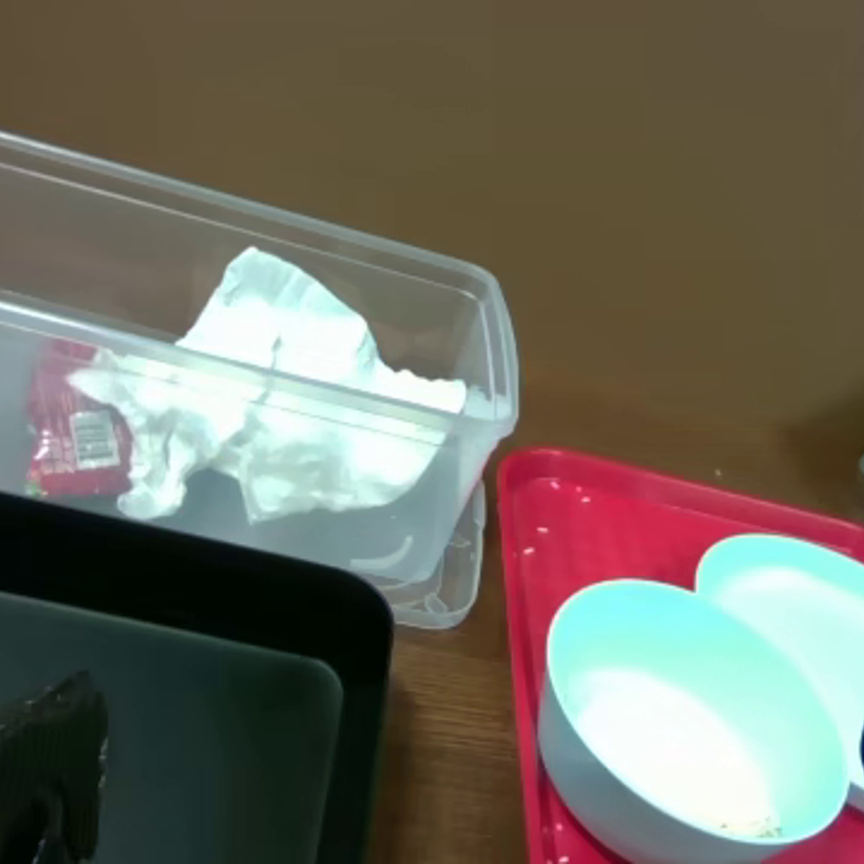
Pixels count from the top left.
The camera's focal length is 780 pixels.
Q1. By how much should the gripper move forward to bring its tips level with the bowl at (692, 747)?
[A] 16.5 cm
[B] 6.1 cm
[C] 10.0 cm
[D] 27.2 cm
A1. [A]

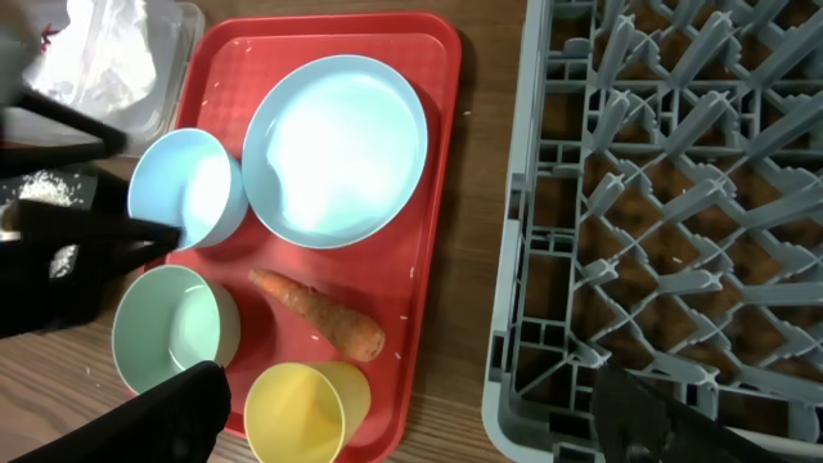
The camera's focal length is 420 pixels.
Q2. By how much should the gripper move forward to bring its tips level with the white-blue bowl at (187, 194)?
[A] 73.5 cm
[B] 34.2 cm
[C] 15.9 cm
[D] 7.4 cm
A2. [B]

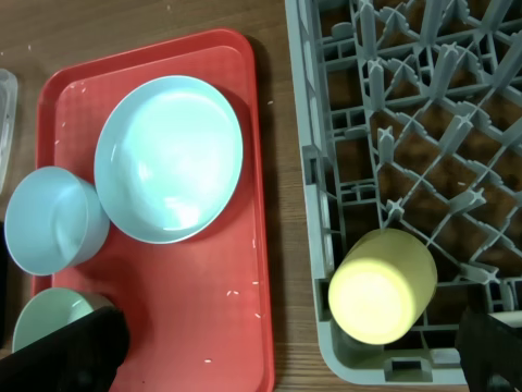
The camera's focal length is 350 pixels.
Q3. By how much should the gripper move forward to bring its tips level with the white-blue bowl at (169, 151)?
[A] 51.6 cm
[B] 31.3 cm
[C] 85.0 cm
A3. [B]

